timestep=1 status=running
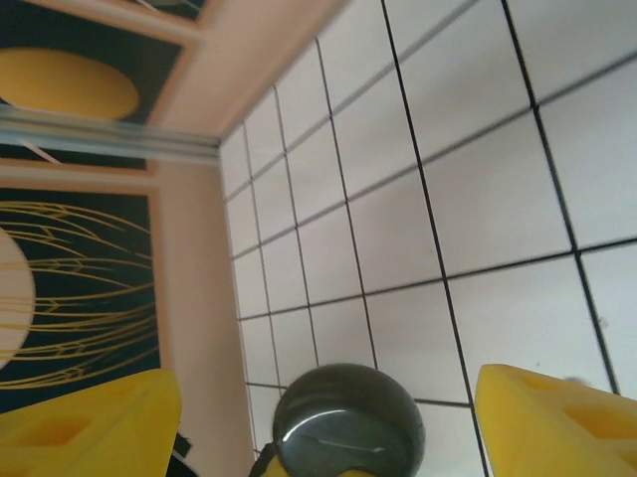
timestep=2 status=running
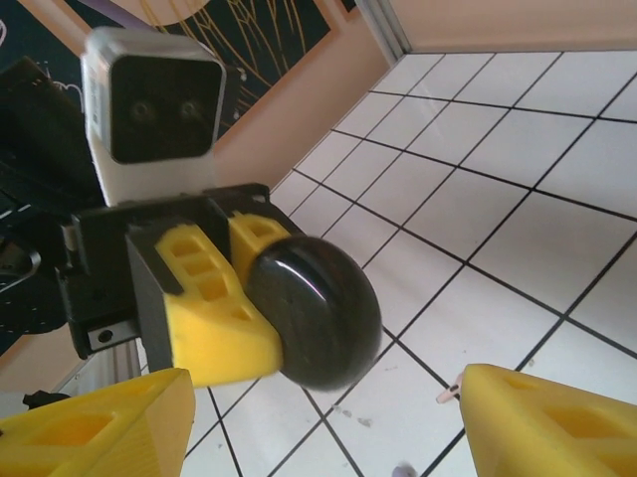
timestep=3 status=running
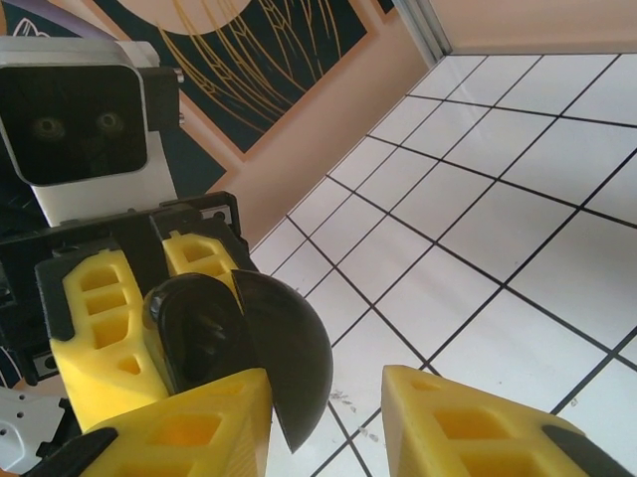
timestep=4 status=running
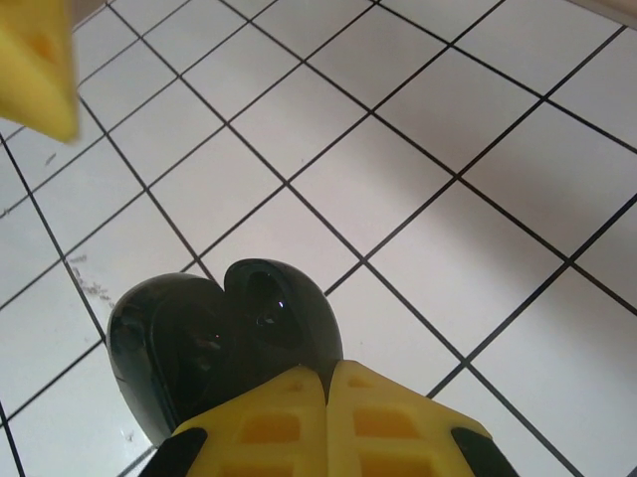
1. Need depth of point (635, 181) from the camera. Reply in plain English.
Approximately 0.277m.
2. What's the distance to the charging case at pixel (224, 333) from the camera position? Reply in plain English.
That's 0.086m.
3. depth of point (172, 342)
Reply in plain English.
Close to 0.080m.
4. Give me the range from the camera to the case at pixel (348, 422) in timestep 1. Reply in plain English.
0.117m from the camera.
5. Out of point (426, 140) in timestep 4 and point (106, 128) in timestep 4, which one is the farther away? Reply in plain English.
Looks like point (106, 128) in timestep 4.
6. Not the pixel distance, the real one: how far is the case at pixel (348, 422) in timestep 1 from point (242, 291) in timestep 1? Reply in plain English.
The distance is about 0.523m.
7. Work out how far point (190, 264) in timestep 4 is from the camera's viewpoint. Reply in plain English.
It's about 0.333m away.
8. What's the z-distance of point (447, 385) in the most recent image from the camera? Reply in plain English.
Somewhere near 0.255m.
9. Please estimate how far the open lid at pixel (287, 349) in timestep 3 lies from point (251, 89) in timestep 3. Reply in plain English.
It comes to 0.636m.
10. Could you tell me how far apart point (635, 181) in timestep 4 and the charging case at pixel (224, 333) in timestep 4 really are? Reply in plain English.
Approximately 0.319m.
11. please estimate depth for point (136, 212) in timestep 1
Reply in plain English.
The depth is 0.654m.
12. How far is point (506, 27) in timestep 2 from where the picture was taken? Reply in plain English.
Around 0.557m.
